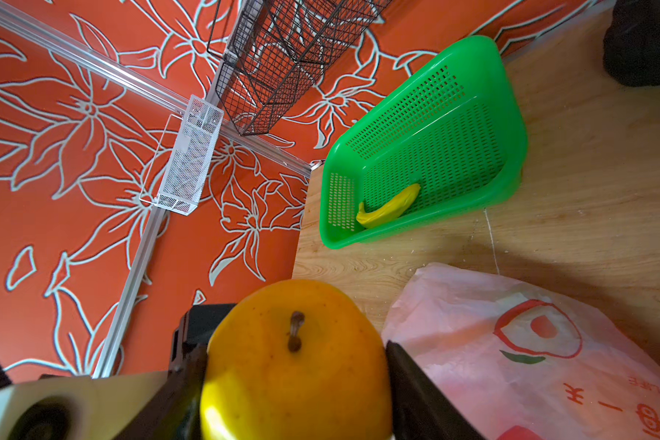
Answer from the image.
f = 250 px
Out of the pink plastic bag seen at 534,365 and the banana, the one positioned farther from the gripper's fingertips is the banana.
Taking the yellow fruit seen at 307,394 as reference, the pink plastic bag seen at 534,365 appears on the right side in the photo.
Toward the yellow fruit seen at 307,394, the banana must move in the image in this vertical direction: down.
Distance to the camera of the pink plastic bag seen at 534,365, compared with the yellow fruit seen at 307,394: farther.
